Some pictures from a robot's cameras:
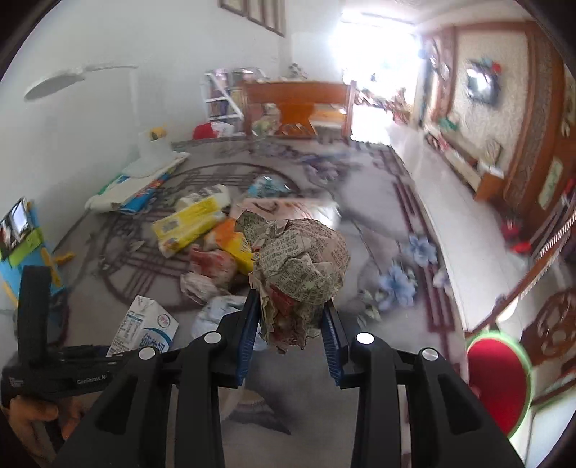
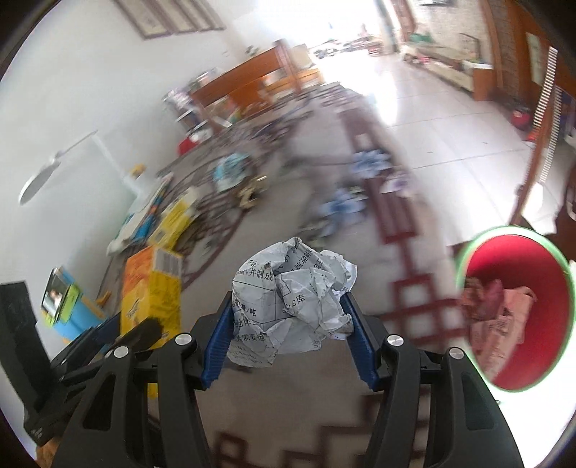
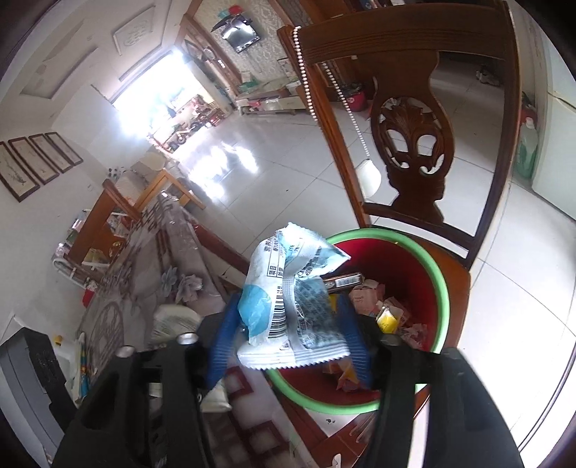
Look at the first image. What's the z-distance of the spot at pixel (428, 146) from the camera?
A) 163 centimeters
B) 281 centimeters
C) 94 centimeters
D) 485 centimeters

B) 281 centimeters

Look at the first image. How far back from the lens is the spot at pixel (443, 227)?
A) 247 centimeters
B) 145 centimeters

B) 145 centimeters

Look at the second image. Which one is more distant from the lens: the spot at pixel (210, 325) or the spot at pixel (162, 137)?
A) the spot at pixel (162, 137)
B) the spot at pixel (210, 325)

A) the spot at pixel (162, 137)

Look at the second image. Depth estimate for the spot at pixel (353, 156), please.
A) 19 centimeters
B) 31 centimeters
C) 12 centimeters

B) 31 centimeters

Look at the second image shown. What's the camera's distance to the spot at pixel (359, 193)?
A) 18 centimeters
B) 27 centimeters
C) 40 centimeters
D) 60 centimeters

B) 27 centimeters

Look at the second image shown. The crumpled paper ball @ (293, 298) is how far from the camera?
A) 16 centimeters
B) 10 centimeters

B) 10 centimeters

